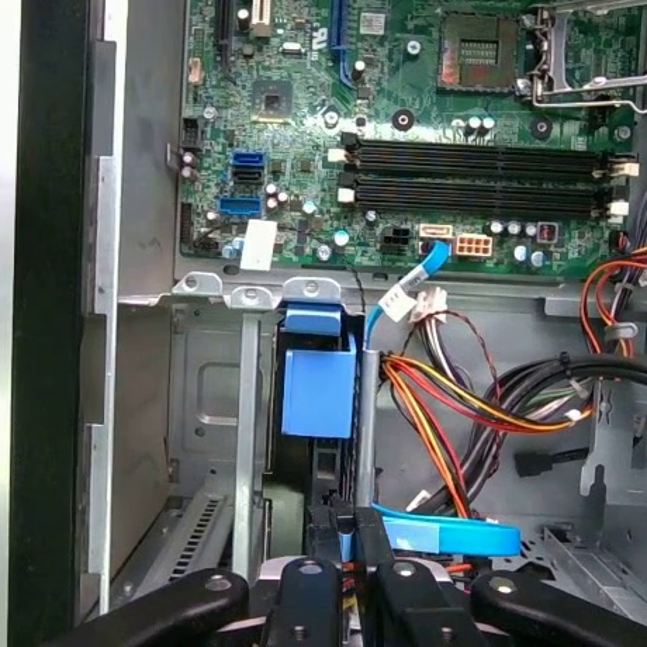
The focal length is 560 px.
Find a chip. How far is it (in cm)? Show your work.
Location: (480, 42)
Opposite edges: (440, 50), (516, 55)
Size in the image = sqrt((516 - 440)^2 + (55 - 50)^2) = 76 px
Physical size ≈ 4.0 cm
Depth = focal length * physical size / size in the image = 560 * 4.0 / 76 = 29.5 cm
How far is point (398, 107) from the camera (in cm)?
29.9
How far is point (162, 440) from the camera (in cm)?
30.3
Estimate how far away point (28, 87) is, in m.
0.148
